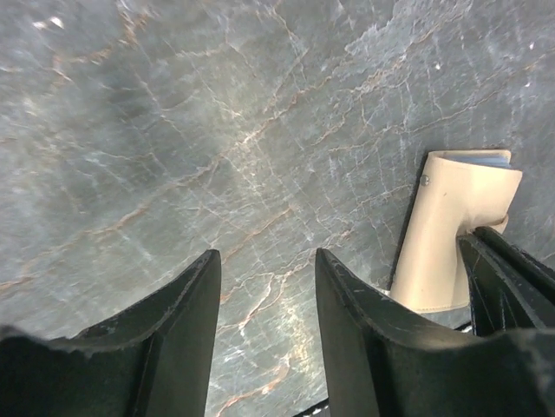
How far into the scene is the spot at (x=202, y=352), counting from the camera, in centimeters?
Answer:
10.6
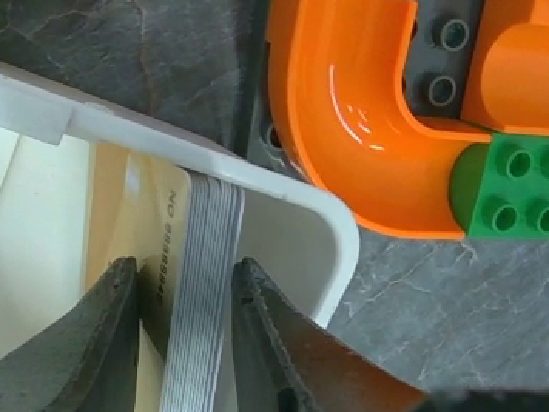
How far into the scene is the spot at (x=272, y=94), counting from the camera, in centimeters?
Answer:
17.5
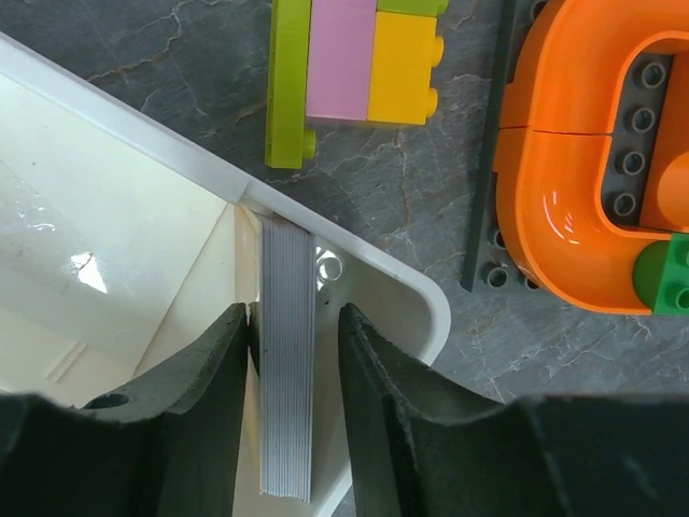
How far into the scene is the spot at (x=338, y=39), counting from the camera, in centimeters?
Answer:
13.9
